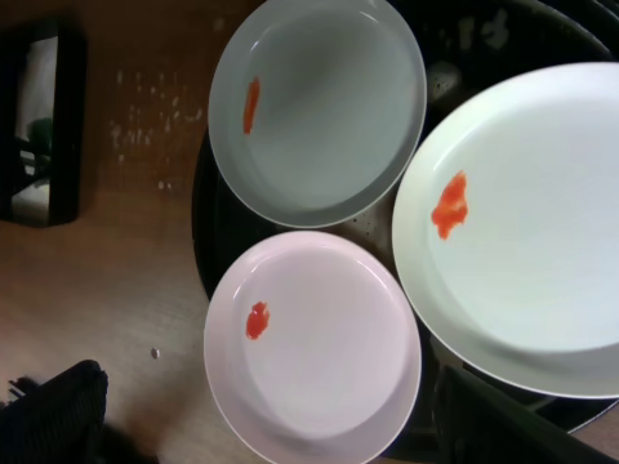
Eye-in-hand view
pre-approach gripper alignment for the white plate at [315, 384] = right 3.9cm; down 19.3cm
viewer distance to the white plate at [315, 384] = 35.2cm
